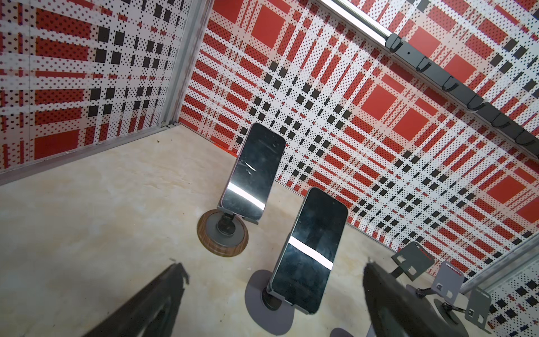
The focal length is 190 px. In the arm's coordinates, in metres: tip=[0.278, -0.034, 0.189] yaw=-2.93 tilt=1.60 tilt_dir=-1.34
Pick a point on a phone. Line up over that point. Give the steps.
Phone: pixel (298, 281)
Spot straight below the gripper: below the picture
Error right in the picture ≈ 0.100 m
Error up in the picture ≈ 0.101 m
Picture right, in the arm's axes = (cos(yaw), sin(yaw)) = (cos(-2.93), sin(-2.93)) = (-0.978, -0.210)
Picture up, in the arm's axes = (-sin(yaw), cos(yaw)) = (0.210, -0.978)
Move = error right × picture right + error up × picture up = 0.100 × (-0.978, -0.210) + 0.101 × (0.210, -0.978) = (-0.077, -0.120) m
New position = tip + move = (0.278, -0.034) + (-0.077, -0.120) = (0.201, -0.154) m
Distance to move = √((-0.077)² + (-0.120)²) = 0.143 m
Already lined up (within 0.02 m)? 0.143 ≥ 0.02, so no
